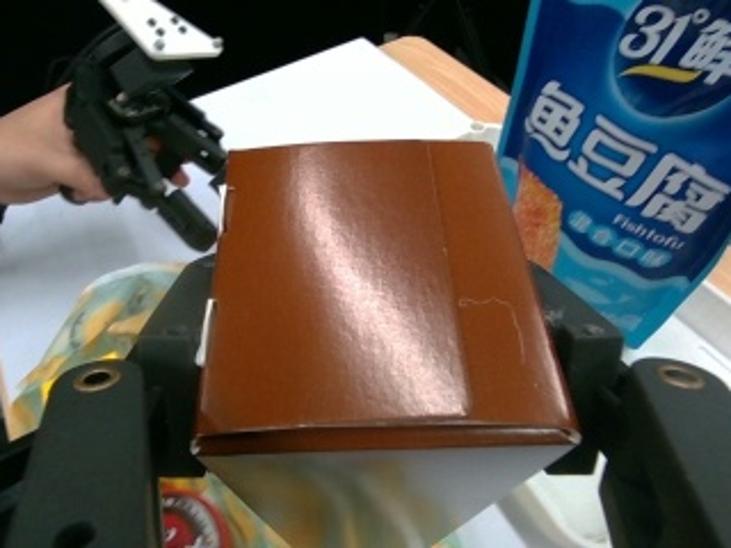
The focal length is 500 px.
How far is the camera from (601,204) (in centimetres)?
30.4

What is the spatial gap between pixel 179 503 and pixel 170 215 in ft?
0.540

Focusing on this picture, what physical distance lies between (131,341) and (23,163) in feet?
0.452

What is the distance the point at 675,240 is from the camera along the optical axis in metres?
0.288

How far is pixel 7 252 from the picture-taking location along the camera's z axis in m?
0.438

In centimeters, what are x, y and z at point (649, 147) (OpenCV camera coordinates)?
(15.1, -6.8, 27.4)

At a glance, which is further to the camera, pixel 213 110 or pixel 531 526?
pixel 213 110

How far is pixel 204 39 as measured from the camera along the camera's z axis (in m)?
0.305

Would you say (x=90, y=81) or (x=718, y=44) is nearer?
(x=718, y=44)

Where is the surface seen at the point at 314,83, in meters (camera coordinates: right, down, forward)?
(-0.062, -0.227, 0.586)

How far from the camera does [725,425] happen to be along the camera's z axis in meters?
0.064

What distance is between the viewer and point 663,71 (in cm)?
25.8

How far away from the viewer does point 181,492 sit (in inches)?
10.08

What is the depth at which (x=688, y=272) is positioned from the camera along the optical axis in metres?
0.306

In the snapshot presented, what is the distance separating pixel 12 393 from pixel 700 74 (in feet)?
1.571

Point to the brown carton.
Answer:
(366, 293)

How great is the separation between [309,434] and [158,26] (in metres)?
0.305

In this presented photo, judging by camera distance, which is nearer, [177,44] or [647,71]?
[647,71]
